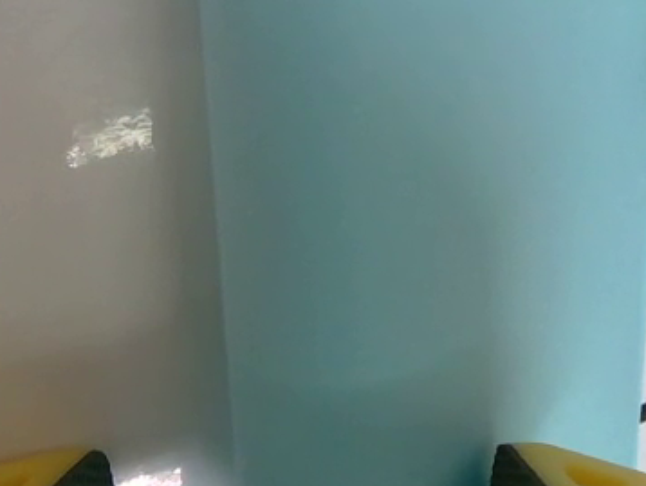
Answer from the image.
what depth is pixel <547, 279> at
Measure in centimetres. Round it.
Pixel <547, 279> sits about 12 centimetres away.
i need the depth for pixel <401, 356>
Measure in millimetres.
The depth is 101 millimetres.
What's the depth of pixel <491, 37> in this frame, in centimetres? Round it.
About 10 centimetres from the camera.
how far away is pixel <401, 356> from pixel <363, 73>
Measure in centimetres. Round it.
About 4 centimetres.
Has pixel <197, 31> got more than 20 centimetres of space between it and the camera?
No
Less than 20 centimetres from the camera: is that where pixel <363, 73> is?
Yes
